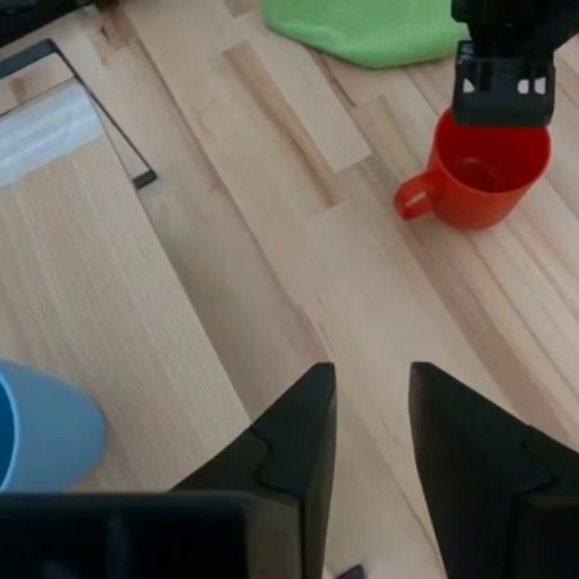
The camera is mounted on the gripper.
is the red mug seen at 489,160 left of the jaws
no
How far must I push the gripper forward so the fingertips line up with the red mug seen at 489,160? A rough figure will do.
about 15 in
